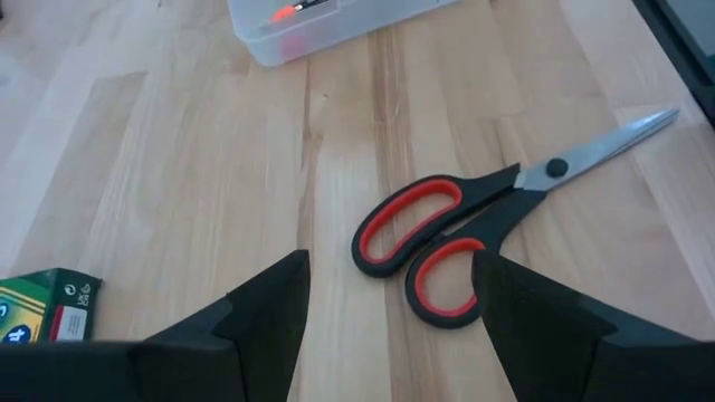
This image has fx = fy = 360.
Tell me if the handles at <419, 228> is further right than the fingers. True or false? True.
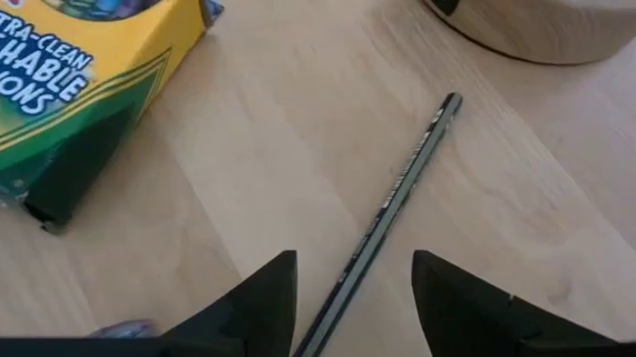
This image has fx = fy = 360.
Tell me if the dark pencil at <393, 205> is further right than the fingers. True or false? True.
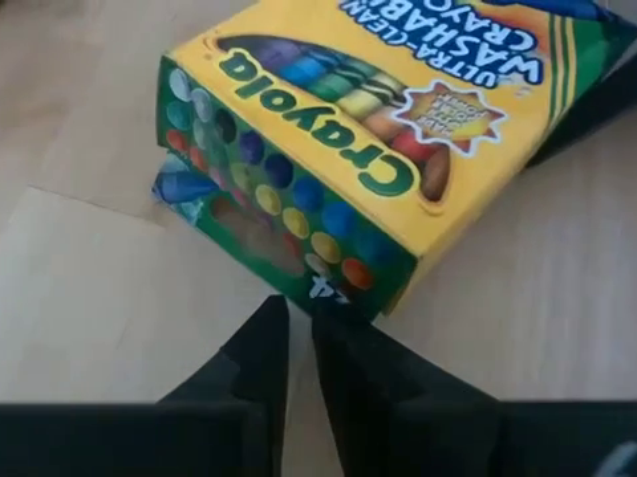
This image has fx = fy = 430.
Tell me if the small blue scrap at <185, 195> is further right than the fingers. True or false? False.
